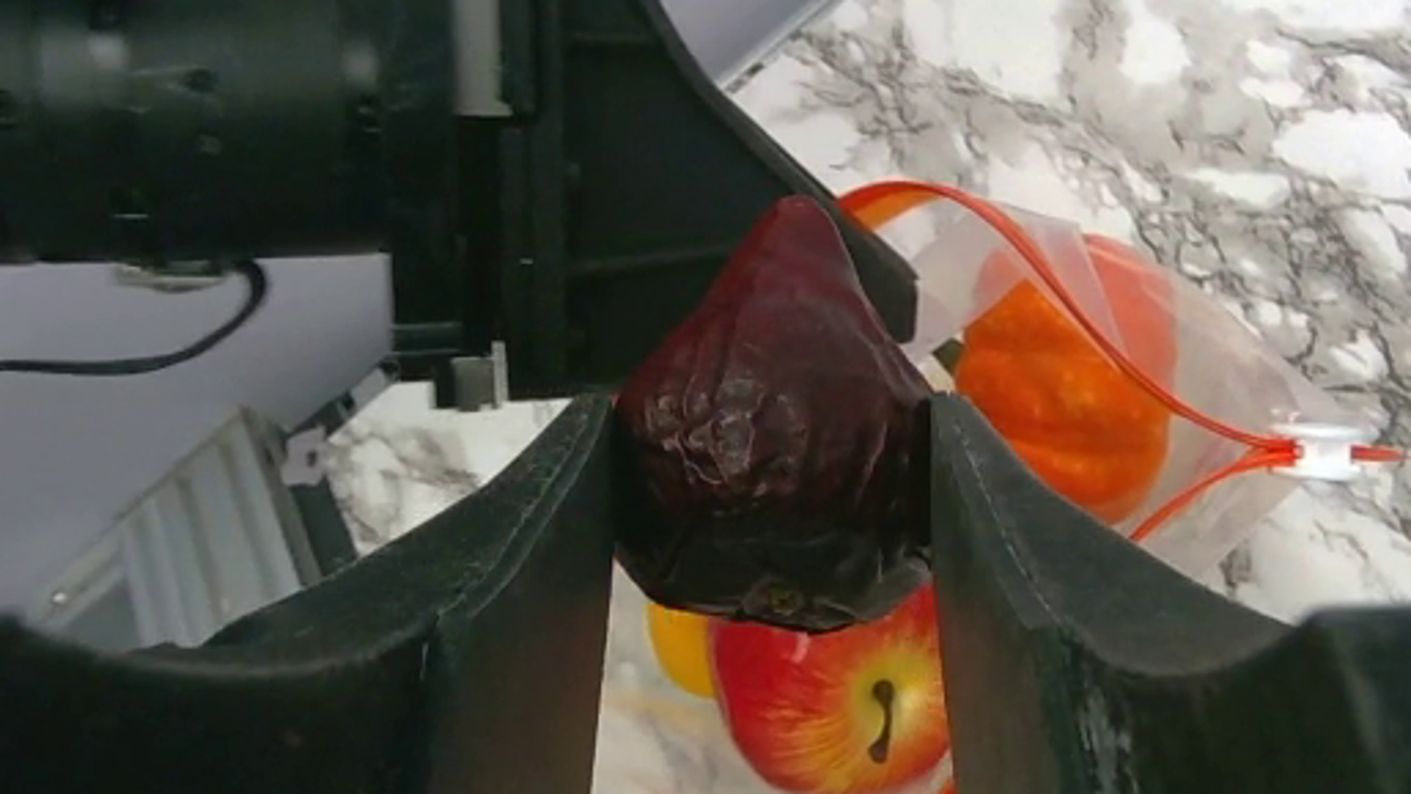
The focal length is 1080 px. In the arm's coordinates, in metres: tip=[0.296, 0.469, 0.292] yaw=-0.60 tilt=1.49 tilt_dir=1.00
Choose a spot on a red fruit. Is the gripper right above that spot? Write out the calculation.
Red fruit: at (772, 465)
Going straight down, the gripper lands at: (781, 423)
Offset right in the image ≈ 0.005 m
Offset up in the image ≈ -0.012 m
Image right, in the arm's axes = (cos(yaw), sin(yaw)) = (cos(-0.60), sin(-0.60)) = (0.825, -0.565)
Image up, in the arm's axes = (-sin(yaw), cos(yaw)) = (0.565, 0.825)
Move = offset right × image right + offset up × image up = 0.005 × (0.825, -0.565) + (-0.012) × (0.565, 0.825) = (-0.003, -0.013) m
New position = tip + move = (0.296, 0.469) + (-0.003, -0.013) = (0.293, 0.456) m
Distance to move = √((-0.003)² + (-0.013)²) = 0.013 m
Lined up (within 0.02 m)? 0.013 < 0.02, so yes
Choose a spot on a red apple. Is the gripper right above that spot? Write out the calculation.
Red apple: at (838, 712)
Going straight down, the gripper lands at: (781, 423)
Offset right in the image ≈ -0.039 m (measured in the arm's xy plane; from this camera angle, the point appears right of the landing spot)
Offset up in the image ≈ -0.007 m
Image right, in the arm's axes = (cos(yaw), sin(yaw)) = (cos(-0.60), sin(-0.60)) = (0.825, -0.565)
Image up, in the arm's axes = (-sin(yaw), cos(yaw)) = (0.565, 0.825)
Move = offset right × image right + offset up × image up = -0.039 × (0.825, -0.565) + (-0.007) × (0.565, 0.825) = (-0.036, 0.016) m
New position = tip + move = (0.296, 0.469) + (-0.036, 0.016) = (0.260, 0.485) m
Distance to move = √((-0.036)² + 0.016²) = 0.039 m
Lined up (within 0.02 m)? 0.039 ≥ 0.02, so no
